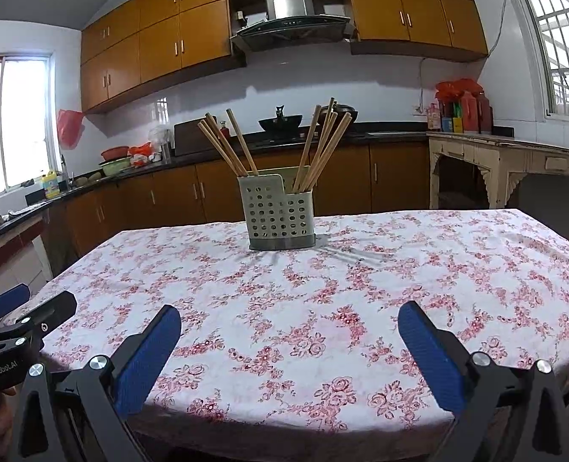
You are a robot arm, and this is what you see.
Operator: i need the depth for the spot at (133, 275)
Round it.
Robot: 46 centimeters
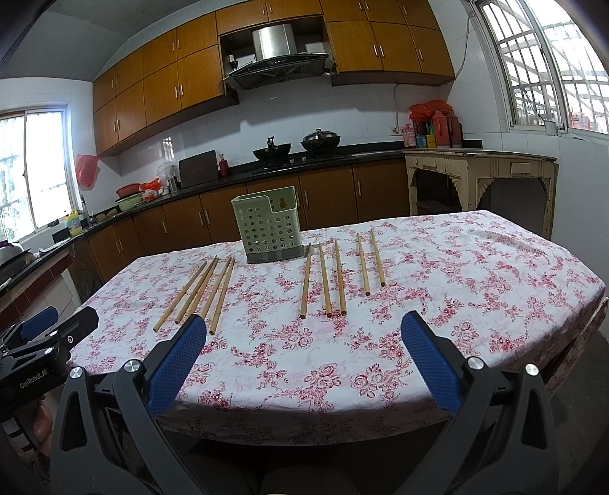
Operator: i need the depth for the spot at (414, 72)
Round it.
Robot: 141 centimeters
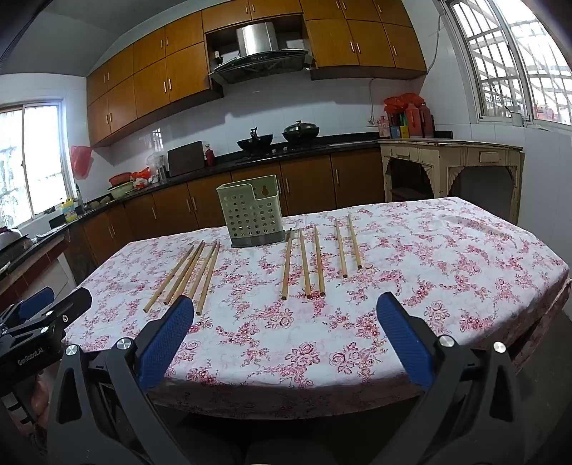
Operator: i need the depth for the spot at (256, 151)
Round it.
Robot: 177 centimeters
